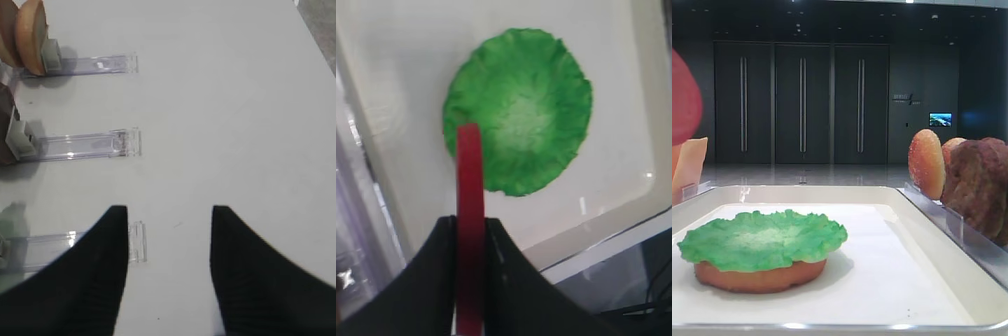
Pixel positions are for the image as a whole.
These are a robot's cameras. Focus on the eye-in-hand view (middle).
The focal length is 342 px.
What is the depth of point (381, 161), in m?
0.256
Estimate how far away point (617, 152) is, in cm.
31.1
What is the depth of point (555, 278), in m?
0.296
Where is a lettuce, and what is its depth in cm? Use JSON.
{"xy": [522, 113], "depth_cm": 26.0}
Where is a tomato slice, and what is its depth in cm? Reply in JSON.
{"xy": [470, 182], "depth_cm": 10.4}
